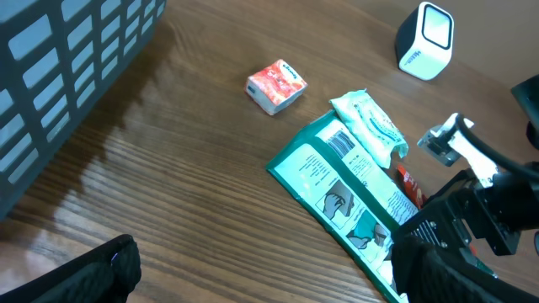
**How far does the packet near (371, 126) extend at its longest, in cm? A rough figure will do. Spell it out.**
ten centimetres

**depth of the barcode near (339, 141)
Use cm. A rough figure will do. Spell it out.**
thirty-six centimetres

